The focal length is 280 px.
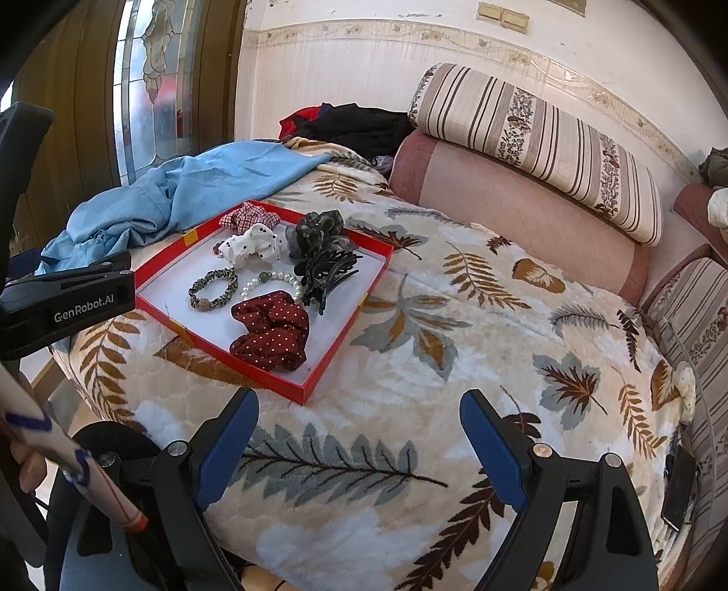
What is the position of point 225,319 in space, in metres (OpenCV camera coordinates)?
(-0.141, 0.006, 0.272)

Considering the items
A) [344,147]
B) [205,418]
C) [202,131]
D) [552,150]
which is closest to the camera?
[205,418]

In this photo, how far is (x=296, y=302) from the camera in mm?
301

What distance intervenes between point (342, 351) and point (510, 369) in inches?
8.12

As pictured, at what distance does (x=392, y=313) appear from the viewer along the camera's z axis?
339 millimetres

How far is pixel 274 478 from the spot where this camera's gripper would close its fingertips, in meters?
0.122

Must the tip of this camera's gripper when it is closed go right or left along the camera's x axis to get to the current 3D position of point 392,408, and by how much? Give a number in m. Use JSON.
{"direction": "right", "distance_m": 0.029}

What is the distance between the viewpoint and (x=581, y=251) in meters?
0.533

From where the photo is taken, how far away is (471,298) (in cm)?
39.2

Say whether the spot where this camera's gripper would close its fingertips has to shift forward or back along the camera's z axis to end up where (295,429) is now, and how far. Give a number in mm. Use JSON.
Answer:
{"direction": "forward", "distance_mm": 81}

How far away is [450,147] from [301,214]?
450 millimetres

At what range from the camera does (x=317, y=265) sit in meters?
0.317

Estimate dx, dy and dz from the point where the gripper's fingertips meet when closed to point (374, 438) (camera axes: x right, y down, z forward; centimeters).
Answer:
(1.1, 6.8, 8.8)

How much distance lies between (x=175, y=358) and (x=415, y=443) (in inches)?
9.40

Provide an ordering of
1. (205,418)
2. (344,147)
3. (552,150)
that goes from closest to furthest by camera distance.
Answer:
(205,418), (552,150), (344,147)

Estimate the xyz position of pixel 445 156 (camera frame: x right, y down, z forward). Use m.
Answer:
(0.216, -0.396, 0.599)

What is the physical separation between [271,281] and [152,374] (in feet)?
0.581

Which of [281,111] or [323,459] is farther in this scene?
[281,111]

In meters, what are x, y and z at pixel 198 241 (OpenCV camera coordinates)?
(-0.237, -0.106, 0.352)

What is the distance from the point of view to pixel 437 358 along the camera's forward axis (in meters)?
0.299

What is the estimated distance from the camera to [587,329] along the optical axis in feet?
1.272

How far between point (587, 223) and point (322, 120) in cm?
85.1

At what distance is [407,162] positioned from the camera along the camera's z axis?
25.65 inches

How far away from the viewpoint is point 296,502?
0.170m

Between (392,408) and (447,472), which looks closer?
(447,472)

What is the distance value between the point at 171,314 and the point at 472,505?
35.4cm

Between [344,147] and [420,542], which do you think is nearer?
[420,542]
